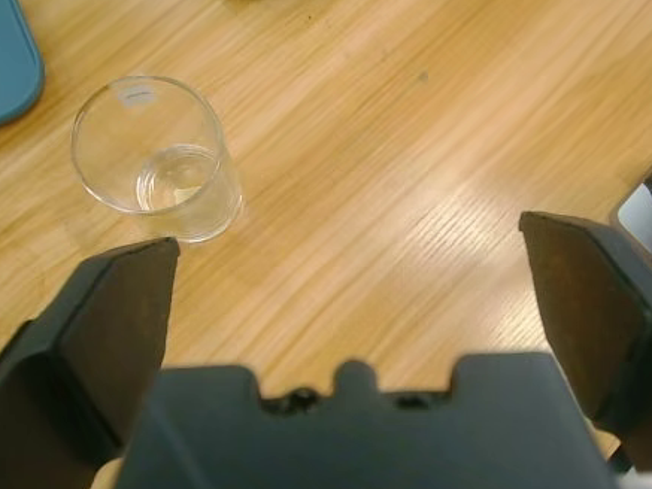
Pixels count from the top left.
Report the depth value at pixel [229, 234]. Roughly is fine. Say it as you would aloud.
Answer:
Twelve inches.
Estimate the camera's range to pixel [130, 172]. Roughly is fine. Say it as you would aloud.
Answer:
Twelve inches.
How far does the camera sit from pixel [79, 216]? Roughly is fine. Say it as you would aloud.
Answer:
Twelve inches.
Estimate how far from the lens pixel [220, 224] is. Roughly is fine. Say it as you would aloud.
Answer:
Eleven inches.
